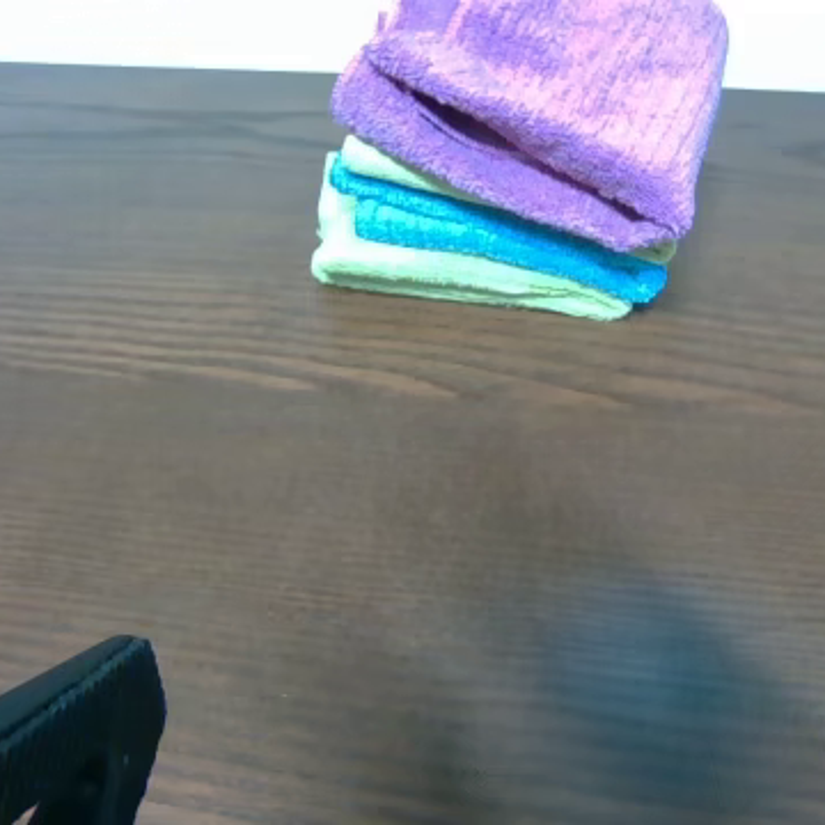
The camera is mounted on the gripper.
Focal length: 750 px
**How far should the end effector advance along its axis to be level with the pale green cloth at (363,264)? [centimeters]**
That'd be 27.2 centimetres.

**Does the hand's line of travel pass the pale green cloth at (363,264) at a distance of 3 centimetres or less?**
Nope.

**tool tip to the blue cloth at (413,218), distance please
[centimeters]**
It measures 27.1 centimetres.

